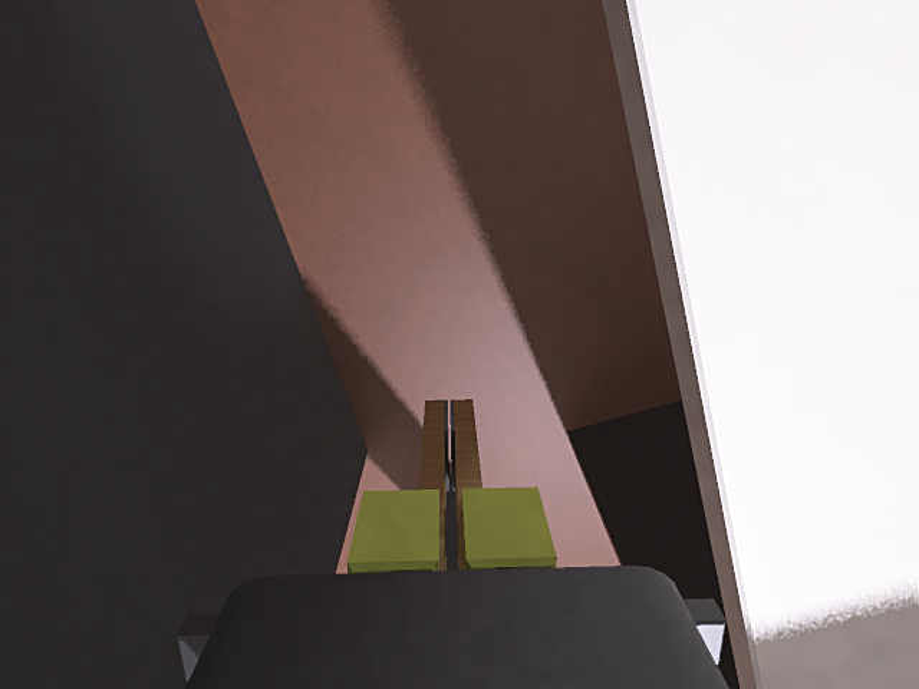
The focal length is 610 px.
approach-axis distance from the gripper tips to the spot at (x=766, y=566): 1.6 in
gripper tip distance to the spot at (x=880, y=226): 6.4 in
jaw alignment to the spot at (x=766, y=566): 5.1 in to the right / 3.3 in down
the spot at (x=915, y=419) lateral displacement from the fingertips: 6.9 in to the right
